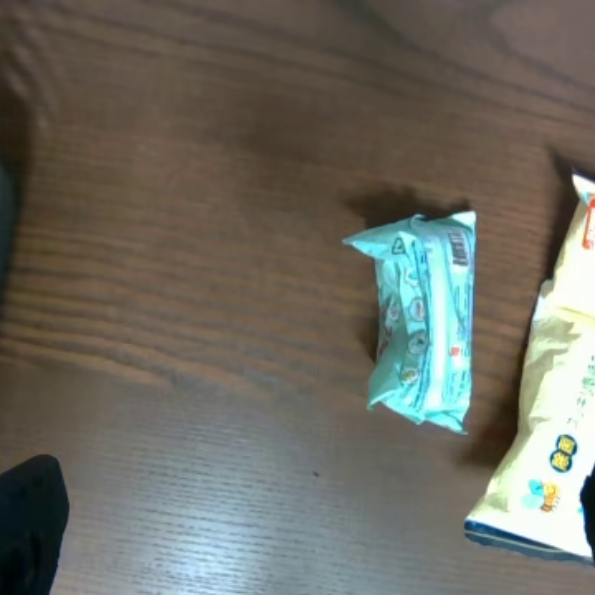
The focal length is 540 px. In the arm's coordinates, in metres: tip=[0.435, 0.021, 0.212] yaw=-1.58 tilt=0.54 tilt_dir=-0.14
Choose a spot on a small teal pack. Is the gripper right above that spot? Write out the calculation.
Small teal pack: pixel (420, 248)
Where the gripper would land: (288, 386)
Offset right in the image ≈ 0.066 m
Offset up in the image ≈ 0.076 m
Image right, in the arm's axes = (cos(yaw), sin(yaw)) = (cos(-1.58), sin(-1.58)) = (-0.009, -1.000)
Image up, in the arm's axes = (-sin(yaw), cos(yaw)) = (1.000, -0.009)
Move = offset right × image right + offset up × image up = 0.066 × (-0.009, -1.000) + 0.076 × (1.000, -0.009) = (0.075, -0.067) m
Goal = tip + move = (0.435, 0.021) + (0.075, -0.067) = (0.510, -0.046) m
Length of the move = √(0.075² + (-0.067)²) = 0.101 m
Lined up (within 0.02 m)? 0.101 ≥ 0.02, so no
